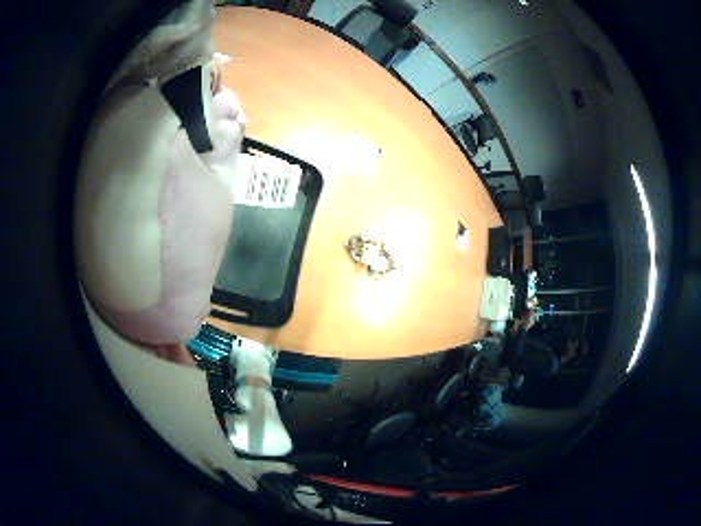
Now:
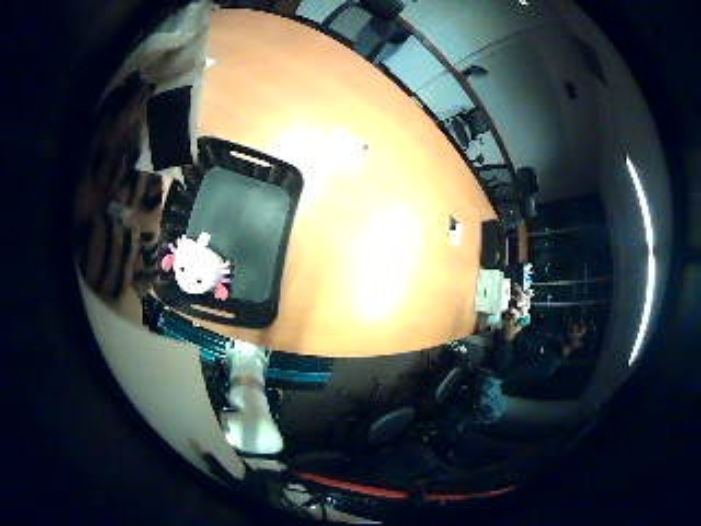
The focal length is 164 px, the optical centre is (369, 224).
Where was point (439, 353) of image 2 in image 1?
[441, 359]
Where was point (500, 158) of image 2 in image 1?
[507, 165]
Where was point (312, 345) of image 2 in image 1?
[318, 345]
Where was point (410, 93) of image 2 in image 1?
[420, 98]
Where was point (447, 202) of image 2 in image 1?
[456, 208]
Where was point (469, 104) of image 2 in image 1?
[478, 110]
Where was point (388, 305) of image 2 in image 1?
[397, 308]
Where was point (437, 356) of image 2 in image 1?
[438, 361]
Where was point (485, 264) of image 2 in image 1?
[491, 270]
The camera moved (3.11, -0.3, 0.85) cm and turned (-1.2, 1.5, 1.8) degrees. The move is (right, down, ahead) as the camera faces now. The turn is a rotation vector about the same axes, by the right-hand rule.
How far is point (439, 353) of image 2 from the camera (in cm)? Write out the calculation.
Same point in image 1: (441, 359)
Lens distortion: too large to triangulate
Estimated depth ≈ 192.0 cm
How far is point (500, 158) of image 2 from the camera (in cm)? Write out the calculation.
Same point in image 1: (507, 165)
Lens distortion: too large to triangulate
Estimated depth ≈ 253.9 cm
